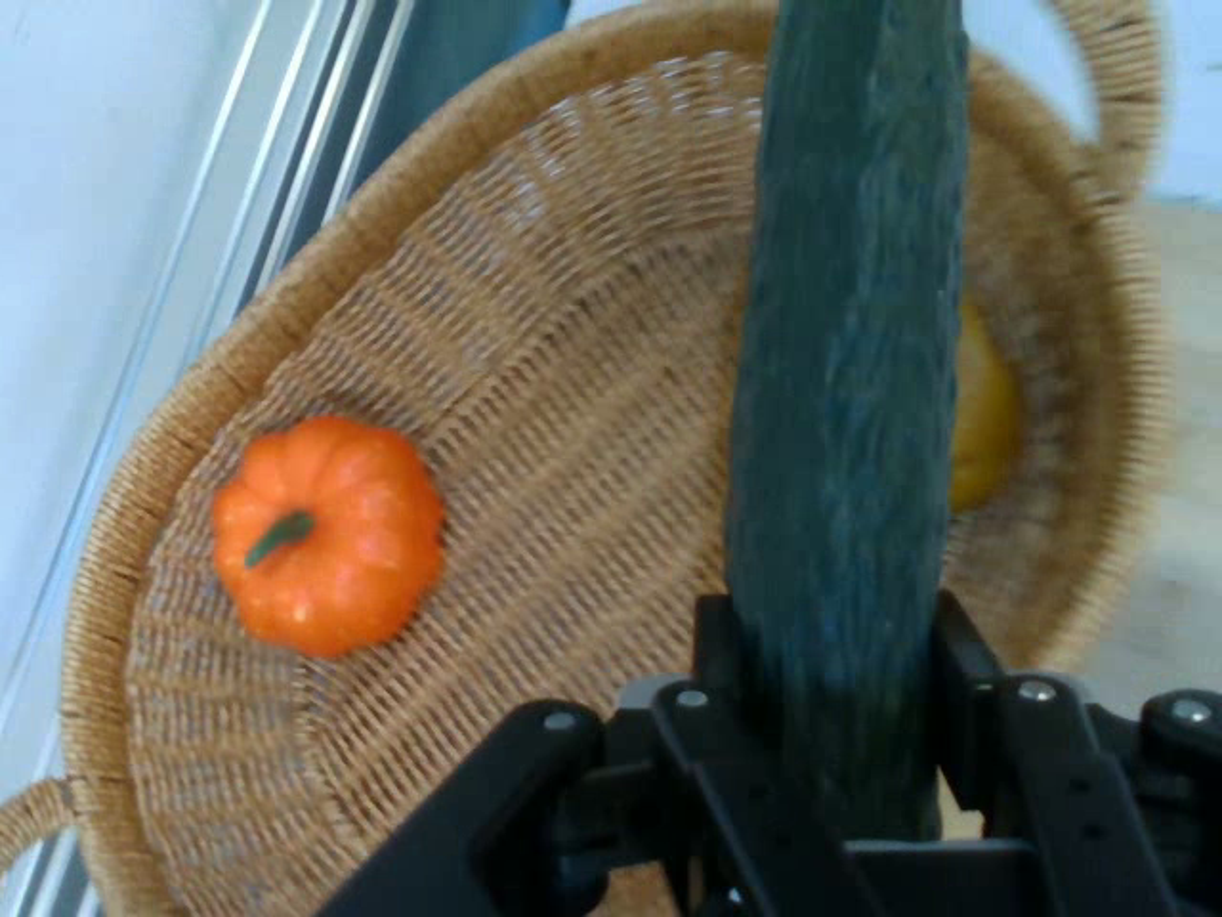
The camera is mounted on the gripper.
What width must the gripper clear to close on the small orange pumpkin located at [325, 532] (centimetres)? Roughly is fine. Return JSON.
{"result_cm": 7}
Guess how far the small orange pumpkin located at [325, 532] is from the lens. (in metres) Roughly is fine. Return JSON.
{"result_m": 0.38}
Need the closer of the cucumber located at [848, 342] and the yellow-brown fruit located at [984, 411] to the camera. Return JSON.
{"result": "cucumber"}
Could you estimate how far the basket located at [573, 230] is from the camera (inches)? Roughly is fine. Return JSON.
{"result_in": 17}
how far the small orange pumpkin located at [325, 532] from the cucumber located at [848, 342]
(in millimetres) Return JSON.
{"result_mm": 259}
